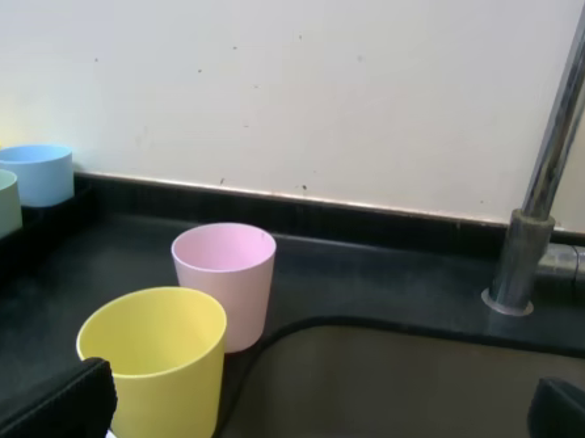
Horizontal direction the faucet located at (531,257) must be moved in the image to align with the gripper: left.
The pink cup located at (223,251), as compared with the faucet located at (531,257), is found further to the left in the image.
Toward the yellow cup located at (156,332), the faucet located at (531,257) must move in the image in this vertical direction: down.
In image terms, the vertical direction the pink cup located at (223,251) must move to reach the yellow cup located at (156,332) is down.
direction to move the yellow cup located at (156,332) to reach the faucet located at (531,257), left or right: right
